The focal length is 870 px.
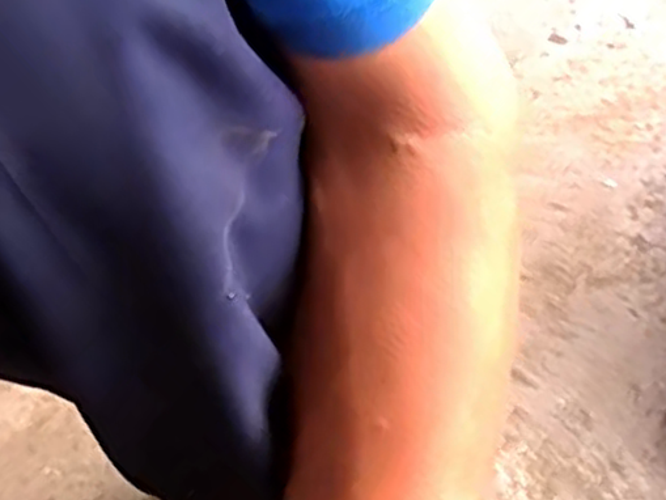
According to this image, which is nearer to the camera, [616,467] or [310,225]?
[310,225]

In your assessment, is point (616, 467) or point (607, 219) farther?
point (607, 219)

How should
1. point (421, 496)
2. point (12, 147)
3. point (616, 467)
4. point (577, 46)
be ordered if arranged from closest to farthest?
point (12, 147) < point (421, 496) < point (616, 467) < point (577, 46)

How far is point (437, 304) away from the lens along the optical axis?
0.271 metres

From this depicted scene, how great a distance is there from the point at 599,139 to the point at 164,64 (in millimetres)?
630

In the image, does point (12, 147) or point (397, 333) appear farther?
point (397, 333)

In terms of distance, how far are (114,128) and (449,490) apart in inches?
6.02

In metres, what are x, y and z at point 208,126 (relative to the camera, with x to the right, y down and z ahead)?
(-0.032, -0.032, 0.221)

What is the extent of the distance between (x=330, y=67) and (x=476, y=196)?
6.2 centimetres

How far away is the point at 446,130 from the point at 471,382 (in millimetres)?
80

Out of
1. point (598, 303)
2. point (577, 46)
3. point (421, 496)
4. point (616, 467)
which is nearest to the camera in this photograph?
point (421, 496)

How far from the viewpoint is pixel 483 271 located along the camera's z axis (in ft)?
0.902

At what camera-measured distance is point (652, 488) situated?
1.867ft

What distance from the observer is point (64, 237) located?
217mm

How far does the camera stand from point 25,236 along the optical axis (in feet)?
0.691

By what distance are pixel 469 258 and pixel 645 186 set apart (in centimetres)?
51.2

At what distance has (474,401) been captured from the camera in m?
0.274

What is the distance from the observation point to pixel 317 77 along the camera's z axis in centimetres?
27.5

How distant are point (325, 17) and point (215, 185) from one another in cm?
5.5

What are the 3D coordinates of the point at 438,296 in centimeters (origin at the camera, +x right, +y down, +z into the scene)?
(3.3, 1.4, 27.1)

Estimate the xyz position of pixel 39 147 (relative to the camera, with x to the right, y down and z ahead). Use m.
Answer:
(-0.065, -0.023, 0.195)

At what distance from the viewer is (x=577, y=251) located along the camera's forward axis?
0.688 meters

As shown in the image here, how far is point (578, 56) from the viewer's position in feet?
2.752
